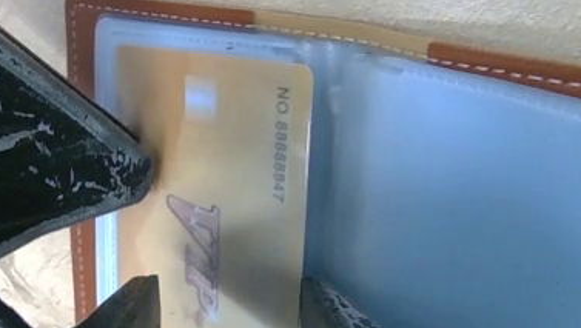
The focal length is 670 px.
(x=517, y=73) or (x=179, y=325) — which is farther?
(x=179, y=325)

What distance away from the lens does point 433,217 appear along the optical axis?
0.429ft

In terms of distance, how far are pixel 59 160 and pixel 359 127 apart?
2.40 inches

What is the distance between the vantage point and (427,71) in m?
0.13

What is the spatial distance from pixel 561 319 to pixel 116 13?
0.389 ft

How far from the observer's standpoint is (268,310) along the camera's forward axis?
6.02 inches

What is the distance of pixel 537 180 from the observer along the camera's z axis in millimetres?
119

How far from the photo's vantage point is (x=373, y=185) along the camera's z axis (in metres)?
0.14

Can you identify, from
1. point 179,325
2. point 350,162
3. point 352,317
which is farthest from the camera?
point 179,325

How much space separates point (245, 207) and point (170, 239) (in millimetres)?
26

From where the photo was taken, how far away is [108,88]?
16.2 cm

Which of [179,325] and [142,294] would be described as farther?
[179,325]

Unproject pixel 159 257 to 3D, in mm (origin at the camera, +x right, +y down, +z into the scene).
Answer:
(-33, 24, 166)

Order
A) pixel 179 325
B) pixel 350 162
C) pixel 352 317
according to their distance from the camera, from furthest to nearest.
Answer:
pixel 179 325, pixel 350 162, pixel 352 317

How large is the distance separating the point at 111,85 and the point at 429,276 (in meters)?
0.09

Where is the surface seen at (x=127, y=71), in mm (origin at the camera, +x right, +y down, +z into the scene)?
(-39, -22, 157)

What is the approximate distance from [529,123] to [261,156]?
0.05 meters

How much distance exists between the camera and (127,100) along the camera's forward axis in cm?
15.9

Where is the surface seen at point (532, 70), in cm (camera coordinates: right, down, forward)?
(4.2, -1.6, 12.1)

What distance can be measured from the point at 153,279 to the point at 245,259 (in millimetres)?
25

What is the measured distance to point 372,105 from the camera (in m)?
0.13

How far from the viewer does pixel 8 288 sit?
230 millimetres

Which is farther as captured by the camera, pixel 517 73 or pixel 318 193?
pixel 318 193
